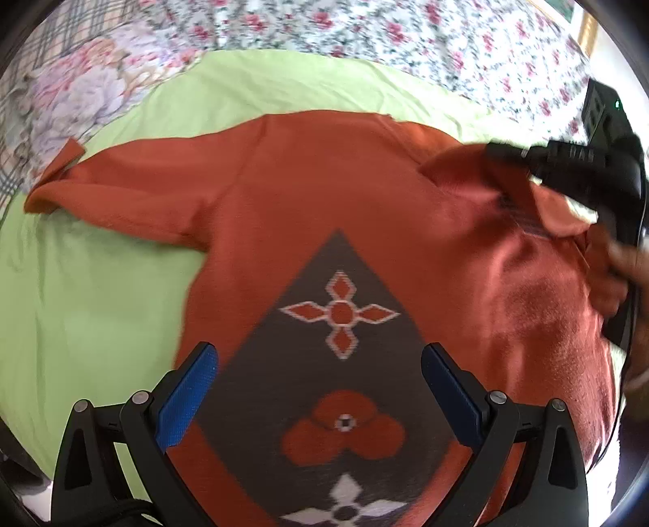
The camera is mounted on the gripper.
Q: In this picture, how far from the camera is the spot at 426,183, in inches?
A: 9.5 in
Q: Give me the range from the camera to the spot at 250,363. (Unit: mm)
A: 140 mm
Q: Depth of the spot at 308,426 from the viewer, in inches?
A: 5.0 in
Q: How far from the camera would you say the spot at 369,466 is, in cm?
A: 11.6 cm
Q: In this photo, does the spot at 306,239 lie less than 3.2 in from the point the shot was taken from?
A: nope
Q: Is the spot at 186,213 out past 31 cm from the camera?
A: nope
